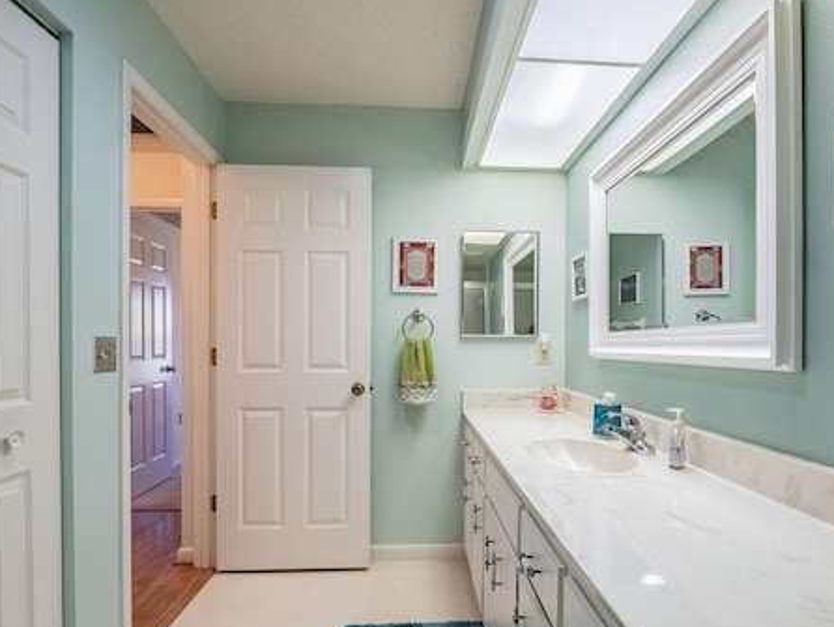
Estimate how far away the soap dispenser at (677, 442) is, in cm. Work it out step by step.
Opposite edges: (676, 407), (677, 470)
True size ≈ 17.5 cm
Apparent size = √((677 - 676)² + (470 - 407)²) = 63 px
Focal length ≈ 450 px
Depth = focal length × true size / apparent size = 450 × 17.5 / 63 = 125.0 cm
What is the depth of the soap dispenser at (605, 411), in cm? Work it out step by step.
Opposite edges: (608, 391), (606, 437)
True size ≈ 16.1 cm
Apparent size = √((608 - 606)² + (437 - 391)²) = 46 px
Depth = focal length × true size / apparent size = 450 × 16.1 / 46 = 157.5 cm
